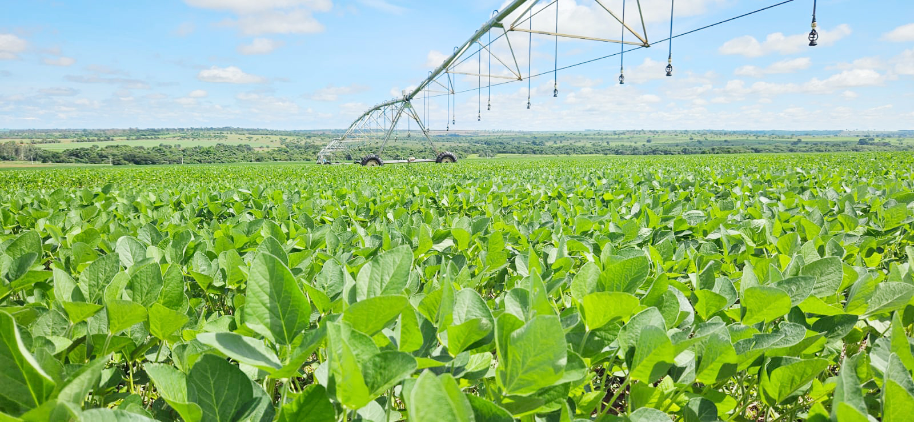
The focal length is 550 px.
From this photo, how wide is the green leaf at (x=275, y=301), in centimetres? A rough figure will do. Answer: Approx. 6 centimetres.
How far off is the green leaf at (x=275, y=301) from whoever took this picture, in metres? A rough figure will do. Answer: Approx. 0.57 metres.
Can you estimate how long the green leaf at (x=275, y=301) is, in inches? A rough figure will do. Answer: Approx. 4 inches.
